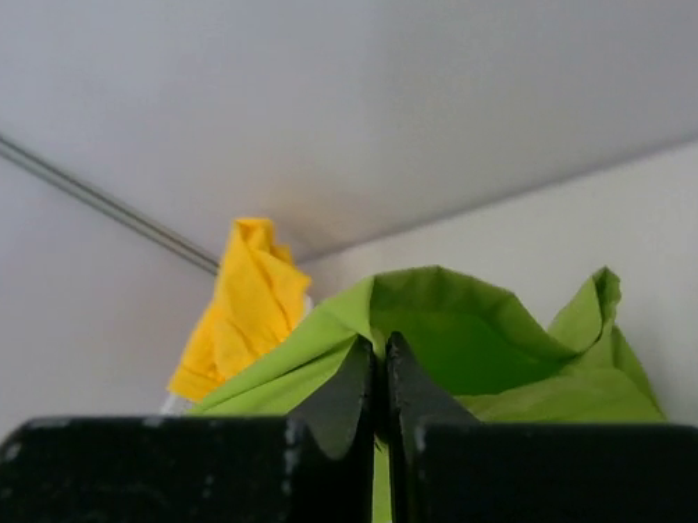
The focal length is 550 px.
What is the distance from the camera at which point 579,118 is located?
670 mm

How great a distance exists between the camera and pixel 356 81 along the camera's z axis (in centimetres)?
69.7

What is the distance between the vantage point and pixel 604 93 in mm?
628

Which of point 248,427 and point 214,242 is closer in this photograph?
point 248,427

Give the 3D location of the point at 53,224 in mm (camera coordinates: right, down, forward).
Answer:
(-534, -67, 996)

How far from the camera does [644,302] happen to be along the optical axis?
0.616 meters

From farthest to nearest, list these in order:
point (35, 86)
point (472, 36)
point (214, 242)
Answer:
point (214, 242), point (35, 86), point (472, 36)

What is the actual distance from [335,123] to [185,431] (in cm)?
76.9

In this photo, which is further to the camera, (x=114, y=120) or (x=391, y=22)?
(x=114, y=120)

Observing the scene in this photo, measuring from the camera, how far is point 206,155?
2.953ft

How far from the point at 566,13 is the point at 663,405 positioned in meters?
0.434

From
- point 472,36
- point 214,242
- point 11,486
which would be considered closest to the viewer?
point 11,486

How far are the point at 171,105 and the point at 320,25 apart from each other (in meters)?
0.291

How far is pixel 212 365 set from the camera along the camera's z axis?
1014mm

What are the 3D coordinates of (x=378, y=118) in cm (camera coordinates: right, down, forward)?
(4.3, -20.0, 74.9)

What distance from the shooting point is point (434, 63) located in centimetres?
64.7

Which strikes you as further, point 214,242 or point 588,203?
point 214,242

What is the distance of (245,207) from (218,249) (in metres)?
0.203

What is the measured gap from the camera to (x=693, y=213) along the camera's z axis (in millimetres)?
630

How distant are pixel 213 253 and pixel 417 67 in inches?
27.97

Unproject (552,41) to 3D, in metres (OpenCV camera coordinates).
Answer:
(0.231, -0.250, 0.584)

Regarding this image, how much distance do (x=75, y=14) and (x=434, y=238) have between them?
0.612m

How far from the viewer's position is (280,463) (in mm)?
31
